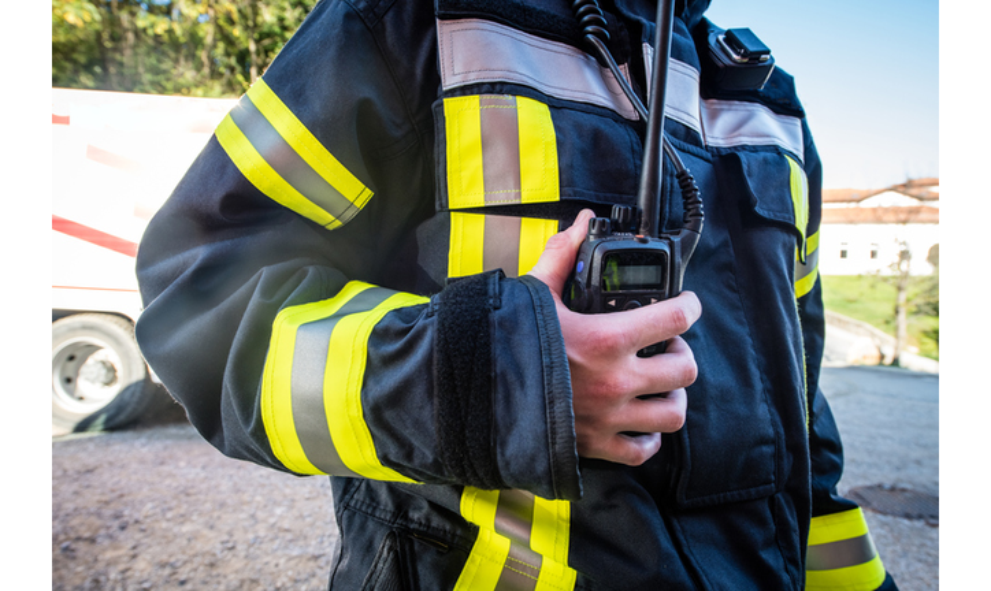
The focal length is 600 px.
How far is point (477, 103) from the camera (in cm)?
46.9
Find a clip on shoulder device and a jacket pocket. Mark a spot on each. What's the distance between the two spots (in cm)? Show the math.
Clip on shoulder device: at (738, 60), depth: about 59.4 cm
Jacket pocket: at (745, 334), depth: about 54.6 cm
Difference across the image: about 26.7 cm
Depth difference = 59.4 - 54.6 = 4.8 cm
Distance = sqrt(difference across the image^2 + depth difference^2) = sqrt(26.7^2 + 4.8^2) = 27.1 cm
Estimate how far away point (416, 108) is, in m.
0.48
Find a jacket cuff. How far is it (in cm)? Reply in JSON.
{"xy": [503, 389], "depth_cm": 39.2}
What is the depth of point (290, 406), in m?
0.42
